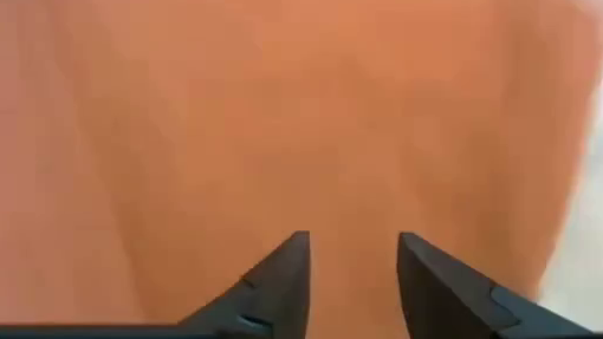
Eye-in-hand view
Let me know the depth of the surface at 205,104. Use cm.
17.6
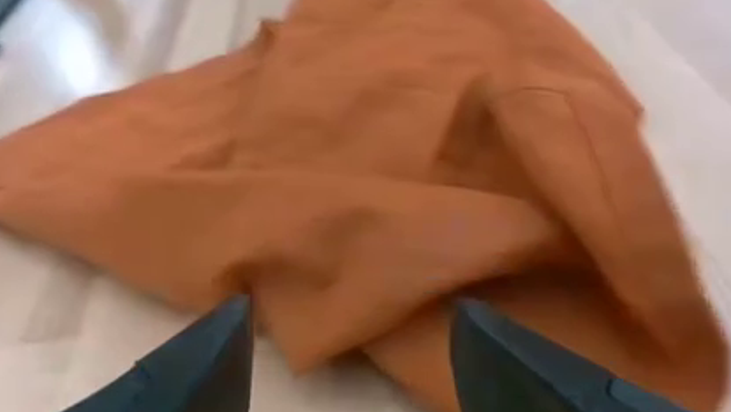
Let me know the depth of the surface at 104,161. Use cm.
28.4
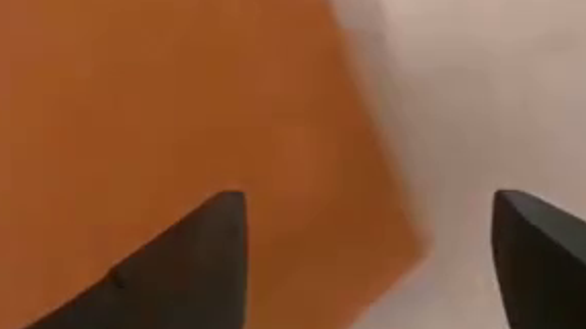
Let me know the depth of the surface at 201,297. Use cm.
8.0
